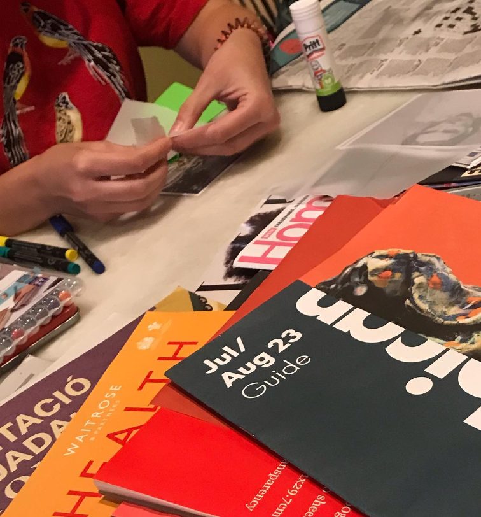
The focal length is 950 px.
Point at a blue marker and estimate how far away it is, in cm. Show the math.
Location: (76, 242)
Opposite edges: (53, 216), (102, 272)
Span in the image = sqrt((102 - 53)**2 + (272 - 216)**2) = 74 px
True span ~ 8.7 cm
Depth = focal length * true span / span in the image = 950 * 8.7 / 74 = 111.7 cm
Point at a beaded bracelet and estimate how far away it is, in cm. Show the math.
Location: (252, 27)
Opposite edges: (227, 27), (270, 45)
Span in the image = sqrt((270 - 227)**2 + (45 - 27)**2) = 47 px
True span ~ 6.3 cm
Depth = focal length * true span / span in the image = 950 * 6.3 / 47 = 127.3 cm
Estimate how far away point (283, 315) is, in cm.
81.8
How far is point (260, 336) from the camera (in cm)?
80.7
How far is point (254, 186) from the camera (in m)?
1.110
